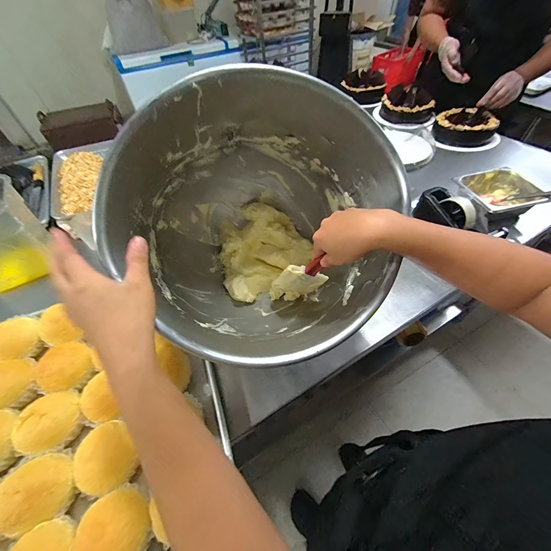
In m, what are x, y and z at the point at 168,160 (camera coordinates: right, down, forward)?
(-0.161, -0.172, 0.385)

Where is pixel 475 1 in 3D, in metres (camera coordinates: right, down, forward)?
(0.672, -0.923, 0.866)

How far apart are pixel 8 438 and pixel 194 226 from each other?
1.420 feet

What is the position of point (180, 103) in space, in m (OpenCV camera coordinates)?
(-0.114, -0.207, 0.310)

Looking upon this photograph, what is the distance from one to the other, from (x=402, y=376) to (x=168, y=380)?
1.274 m

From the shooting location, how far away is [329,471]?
1.022 metres

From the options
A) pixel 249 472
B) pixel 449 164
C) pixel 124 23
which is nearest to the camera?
pixel 449 164

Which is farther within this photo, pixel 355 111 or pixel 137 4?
pixel 137 4

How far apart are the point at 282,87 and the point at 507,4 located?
1.095 metres

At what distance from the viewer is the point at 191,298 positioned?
1.574 ft

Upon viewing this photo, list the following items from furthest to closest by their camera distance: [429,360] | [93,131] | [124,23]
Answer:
[93,131]
[124,23]
[429,360]

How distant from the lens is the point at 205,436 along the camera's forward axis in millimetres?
223

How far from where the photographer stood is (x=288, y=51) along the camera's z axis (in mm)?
2077

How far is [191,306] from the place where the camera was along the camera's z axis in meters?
0.461

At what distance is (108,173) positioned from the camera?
11.06 inches

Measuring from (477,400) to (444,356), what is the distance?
0.678ft

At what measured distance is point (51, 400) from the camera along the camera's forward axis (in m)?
0.390

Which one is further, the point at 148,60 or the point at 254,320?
the point at 148,60

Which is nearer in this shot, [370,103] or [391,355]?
[370,103]

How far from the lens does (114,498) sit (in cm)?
31.9

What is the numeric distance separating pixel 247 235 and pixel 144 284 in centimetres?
35.7

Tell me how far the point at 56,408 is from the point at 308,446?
97.1cm

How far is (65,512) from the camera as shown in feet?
1.085
